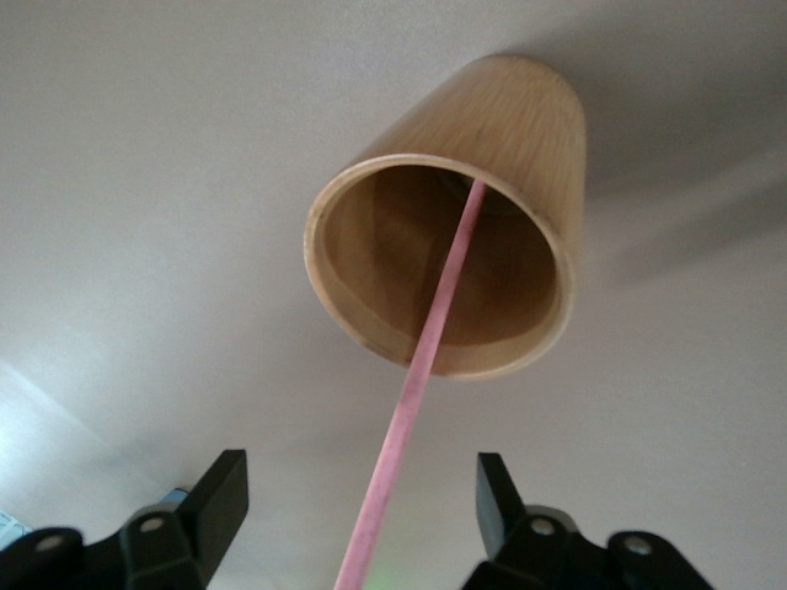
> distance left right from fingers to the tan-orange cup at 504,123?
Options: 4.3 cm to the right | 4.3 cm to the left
4.3 cm to the right
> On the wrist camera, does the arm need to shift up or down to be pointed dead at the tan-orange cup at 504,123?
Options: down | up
up
